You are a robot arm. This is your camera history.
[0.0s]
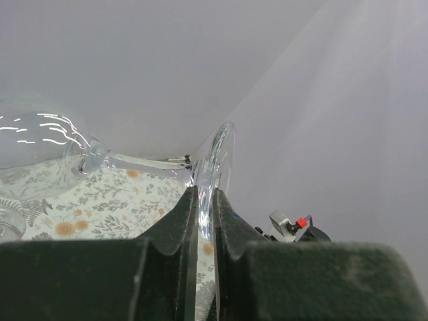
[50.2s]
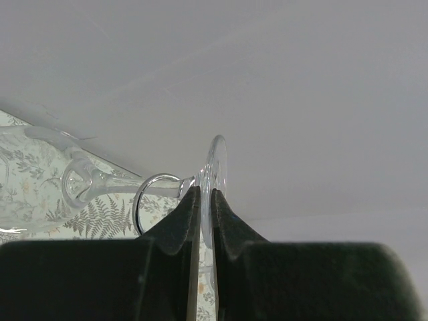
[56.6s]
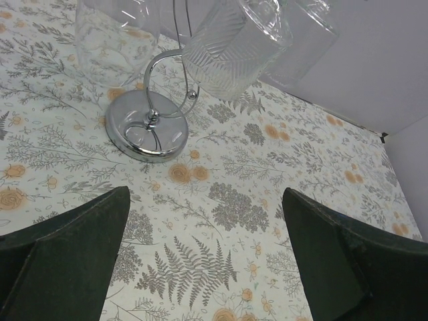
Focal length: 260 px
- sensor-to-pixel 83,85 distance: 45 centimetres
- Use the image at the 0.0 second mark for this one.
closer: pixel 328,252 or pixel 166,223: Pixel 328,252
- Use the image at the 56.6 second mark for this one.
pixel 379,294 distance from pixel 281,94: 74 centimetres
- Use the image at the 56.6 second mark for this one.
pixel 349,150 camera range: 77 centimetres
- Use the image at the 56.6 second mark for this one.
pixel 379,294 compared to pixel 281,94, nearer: Pixel 379,294
